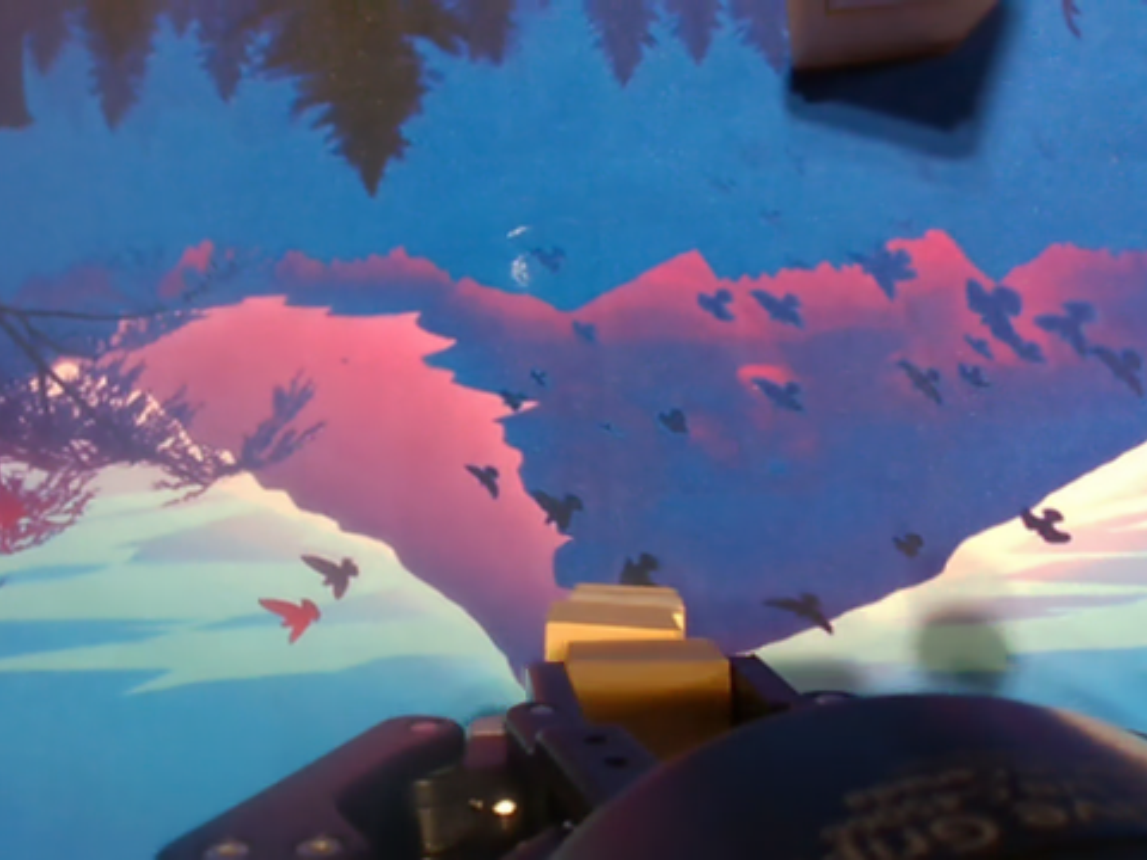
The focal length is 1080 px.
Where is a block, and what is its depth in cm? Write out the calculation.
Pixel: (918, 37)
Edges: (792, 35), (968, 35)
Size in pixels = 968 - 792 = 176 px
Real size ≈ 5.2 cm
Distance = focal length · real size / size in pixels = 1080 · 5.2 / 176 = 31.9 cm
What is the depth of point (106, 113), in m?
0.37
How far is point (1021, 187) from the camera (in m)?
0.34
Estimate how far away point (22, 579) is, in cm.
36.9
